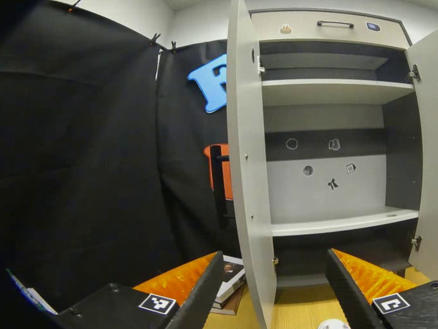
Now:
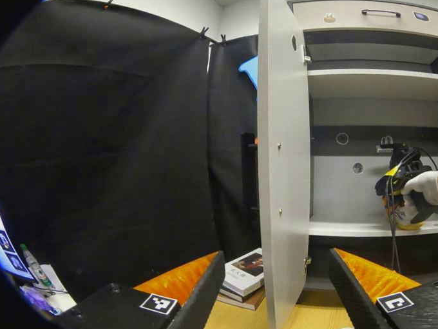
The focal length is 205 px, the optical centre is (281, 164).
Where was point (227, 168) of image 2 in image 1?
[178, 179]
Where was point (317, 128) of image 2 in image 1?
[269, 135]
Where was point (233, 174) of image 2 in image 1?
[185, 184]
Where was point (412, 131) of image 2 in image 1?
[358, 133]
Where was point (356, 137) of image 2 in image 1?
[305, 142]
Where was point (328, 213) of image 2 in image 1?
[285, 214]
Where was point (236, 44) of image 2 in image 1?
[186, 51]
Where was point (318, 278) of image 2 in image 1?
[288, 277]
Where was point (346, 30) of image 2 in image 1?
[300, 41]
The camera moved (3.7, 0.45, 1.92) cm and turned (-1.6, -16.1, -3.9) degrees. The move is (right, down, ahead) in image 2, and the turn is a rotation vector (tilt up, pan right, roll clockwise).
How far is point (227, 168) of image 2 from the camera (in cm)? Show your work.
Match in image 1: (178, 179)
Lens distortion: too large to triangulate
Depth ≈ 97.1 cm
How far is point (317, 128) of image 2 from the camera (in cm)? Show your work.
Match in image 1: (269, 135)
Lens distortion: too large to triangulate
Depth ≈ 68.5 cm
